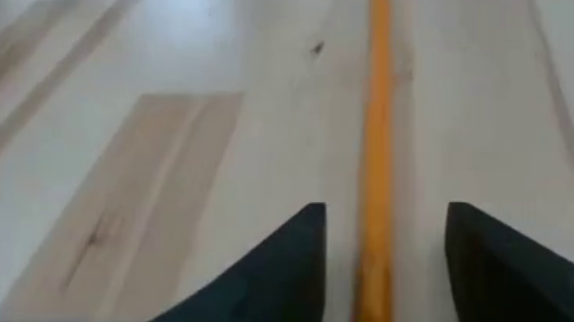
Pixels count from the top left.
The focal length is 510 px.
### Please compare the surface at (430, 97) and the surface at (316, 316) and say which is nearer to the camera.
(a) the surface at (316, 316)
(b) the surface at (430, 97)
(a) the surface at (316, 316)

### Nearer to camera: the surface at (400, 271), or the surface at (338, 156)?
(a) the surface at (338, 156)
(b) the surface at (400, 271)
(b) the surface at (400, 271)

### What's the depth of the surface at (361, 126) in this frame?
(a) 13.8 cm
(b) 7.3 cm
(a) 13.8 cm

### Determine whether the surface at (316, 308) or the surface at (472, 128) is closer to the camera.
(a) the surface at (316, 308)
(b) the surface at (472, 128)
(a) the surface at (316, 308)

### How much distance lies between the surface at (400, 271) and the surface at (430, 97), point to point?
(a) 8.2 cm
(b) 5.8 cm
(b) 5.8 cm

